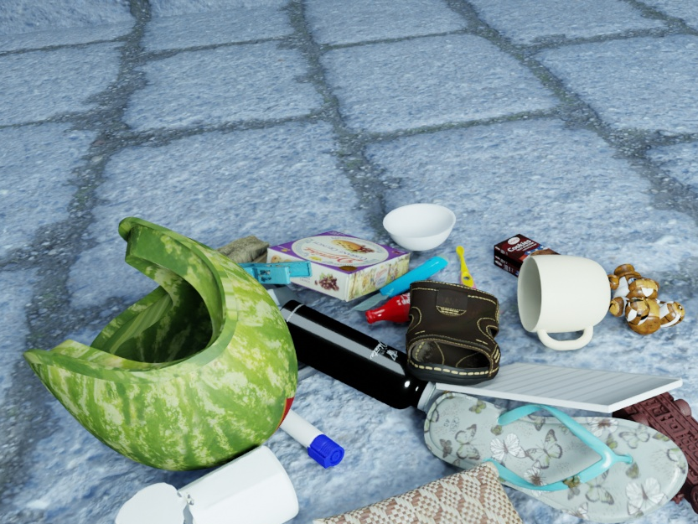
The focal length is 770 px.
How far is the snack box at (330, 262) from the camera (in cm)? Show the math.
Edges: (268, 246), (392, 281)
True size parallel to the image plane: about 18.0 cm
Size in pixels = sqrt((392 - 268)^2 + (281 - 246)^2) = 129 px
Depth = focal length * true size / size in pixels = 770 * 18.0 / 129 = 107.4 cm
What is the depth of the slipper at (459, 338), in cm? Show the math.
Edges: (453, 283), (453, 384)
True size parallel to the image plane: about 11.4 cm
Size in pixels = 384 - 283 = 101 px
Depth = focal length * true size / size in pixels = 770 * 11.4 / 101 = 86.9 cm
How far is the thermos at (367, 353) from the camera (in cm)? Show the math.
Edges: (281, 311), (434, 385)
True size parallel to the image plane: about 19.2 cm
Size in pixels = sqrt((434 - 281)^2 + (385 - 311)^2) = 170 px
Depth = focal length * true size / size in pixels = 770 * 19.2 / 170 = 87.0 cm
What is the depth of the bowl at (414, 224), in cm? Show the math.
Edges: (382, 223), (455, 223)
True size parallel to the image plane: about 11.1 cm
Size in pixels = 455 - 382 = 73 px
Depth = focal length * true size / size in pixels = 770 * 11.1 / 73 = 117.1 cm
